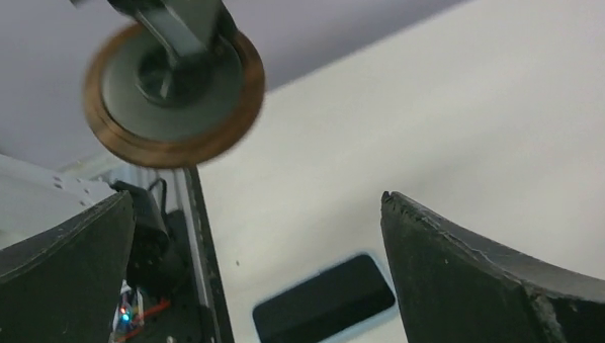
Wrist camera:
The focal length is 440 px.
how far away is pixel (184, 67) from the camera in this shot 20.6 cm.
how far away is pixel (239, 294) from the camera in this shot 51.1 cm.
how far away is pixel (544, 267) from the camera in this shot 9.0 cm.
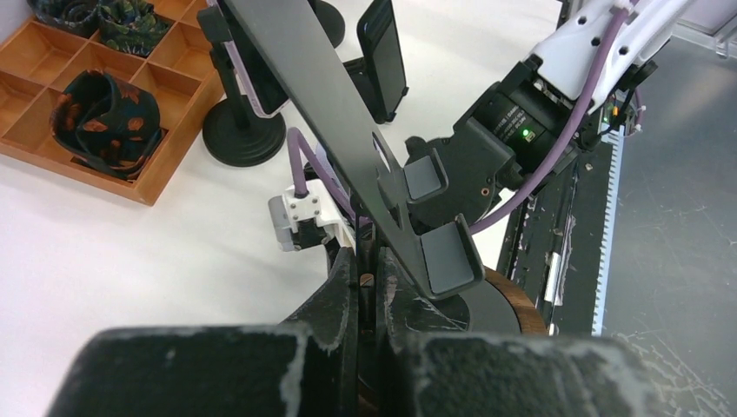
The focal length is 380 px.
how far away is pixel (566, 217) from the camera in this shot 53.2 cm.
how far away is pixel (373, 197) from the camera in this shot 8.5 cm.
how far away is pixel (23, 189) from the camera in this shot 45.9 cm.
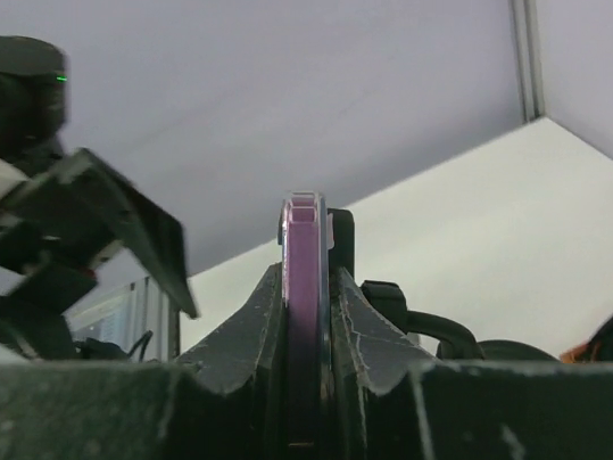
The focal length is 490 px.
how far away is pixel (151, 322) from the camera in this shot 82.2 cm.
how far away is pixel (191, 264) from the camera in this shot 92.5 cm.
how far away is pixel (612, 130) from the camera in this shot 69.3 cm.
